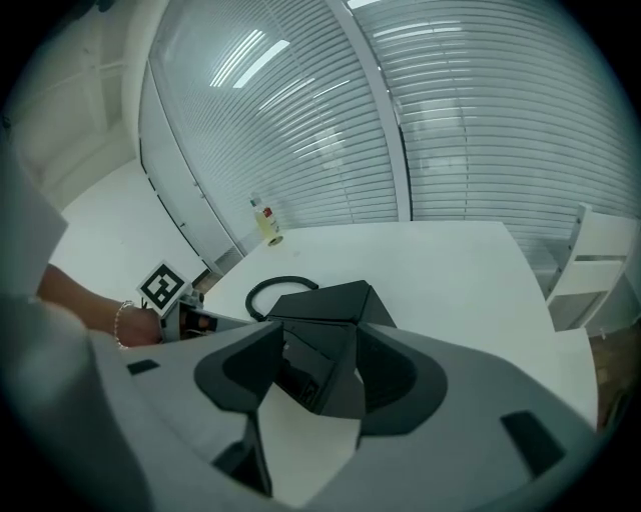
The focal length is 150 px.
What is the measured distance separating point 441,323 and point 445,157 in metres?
0.358

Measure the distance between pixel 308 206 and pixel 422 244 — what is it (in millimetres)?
401

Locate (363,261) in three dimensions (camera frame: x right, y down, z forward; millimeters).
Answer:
(90, 18, 317)

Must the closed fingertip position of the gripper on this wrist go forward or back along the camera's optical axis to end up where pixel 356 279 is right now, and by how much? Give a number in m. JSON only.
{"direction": "forward", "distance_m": 0.177}

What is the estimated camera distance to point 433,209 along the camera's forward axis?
1.146ft

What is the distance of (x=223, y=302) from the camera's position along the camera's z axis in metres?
0.364

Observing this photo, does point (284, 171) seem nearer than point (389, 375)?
No

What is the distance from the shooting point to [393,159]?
0.980 feet

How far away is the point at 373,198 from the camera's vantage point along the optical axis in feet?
1.388

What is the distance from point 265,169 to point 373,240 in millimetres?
474

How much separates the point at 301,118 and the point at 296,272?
0.437 metres

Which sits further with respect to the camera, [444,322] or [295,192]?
[295,192]

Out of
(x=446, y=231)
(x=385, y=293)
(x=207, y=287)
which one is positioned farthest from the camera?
(x=207, y=287)

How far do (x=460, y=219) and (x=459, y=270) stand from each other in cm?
21.7

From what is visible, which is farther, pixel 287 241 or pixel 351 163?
pixel 287 241

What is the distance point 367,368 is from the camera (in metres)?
0.073

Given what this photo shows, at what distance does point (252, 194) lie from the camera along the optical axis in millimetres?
515

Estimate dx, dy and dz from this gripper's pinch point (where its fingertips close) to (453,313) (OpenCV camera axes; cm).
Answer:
(19.2, 3.2, 5.8)

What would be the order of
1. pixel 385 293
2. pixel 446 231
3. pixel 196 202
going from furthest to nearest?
1. pixel 196 202
2. pixel 446 231
3. pixel 385 293

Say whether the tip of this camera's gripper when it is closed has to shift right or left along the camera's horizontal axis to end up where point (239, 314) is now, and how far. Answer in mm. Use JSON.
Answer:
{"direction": "left", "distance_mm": 180}

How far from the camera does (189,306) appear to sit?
0.525 ft

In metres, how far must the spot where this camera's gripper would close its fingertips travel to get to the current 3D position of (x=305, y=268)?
0.261

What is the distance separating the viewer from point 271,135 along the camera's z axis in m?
0.417

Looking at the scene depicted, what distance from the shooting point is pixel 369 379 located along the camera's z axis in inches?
2.75

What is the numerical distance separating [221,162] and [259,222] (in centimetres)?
39.6

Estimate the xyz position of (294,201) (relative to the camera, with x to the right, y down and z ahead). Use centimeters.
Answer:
(-10.1, -19.9, 56.3)

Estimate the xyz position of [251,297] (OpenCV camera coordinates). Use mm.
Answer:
(-163, 105, 330)
